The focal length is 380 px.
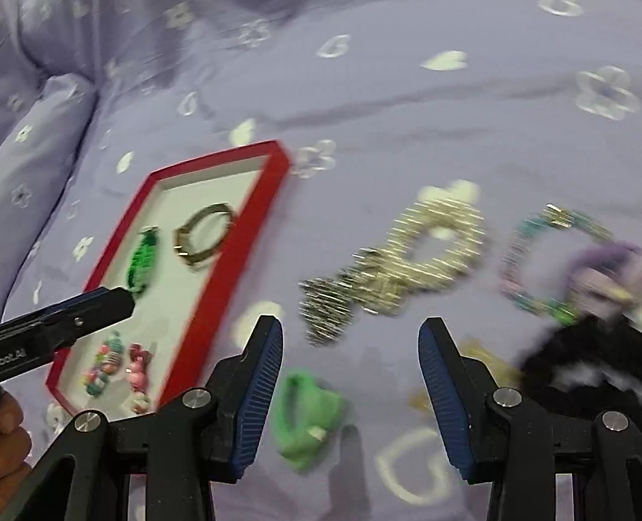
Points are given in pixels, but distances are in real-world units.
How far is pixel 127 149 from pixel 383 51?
0.438 metres

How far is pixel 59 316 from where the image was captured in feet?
0.545

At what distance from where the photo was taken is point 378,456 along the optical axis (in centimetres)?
16.6

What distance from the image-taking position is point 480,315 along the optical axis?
0.183 meters

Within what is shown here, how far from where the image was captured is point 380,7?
0.357 metres

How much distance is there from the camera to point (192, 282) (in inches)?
12.55

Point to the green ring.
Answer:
(308, 412)

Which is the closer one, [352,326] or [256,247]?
[352,326]

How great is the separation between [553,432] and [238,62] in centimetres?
51.7

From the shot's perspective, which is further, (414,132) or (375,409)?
(414,132)

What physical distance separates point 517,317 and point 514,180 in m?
0.088

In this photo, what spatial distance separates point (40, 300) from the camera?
478mm

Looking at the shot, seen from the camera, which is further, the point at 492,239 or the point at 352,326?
the point at 352,326

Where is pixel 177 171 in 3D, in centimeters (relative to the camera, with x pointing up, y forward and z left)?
(10.1, 41.8, 17.0)

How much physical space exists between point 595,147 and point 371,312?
0.574 feet

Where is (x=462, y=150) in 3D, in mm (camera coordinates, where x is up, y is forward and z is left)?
(75, 241, -97)

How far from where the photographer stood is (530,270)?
0.179 meters

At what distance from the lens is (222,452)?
0.226 ft
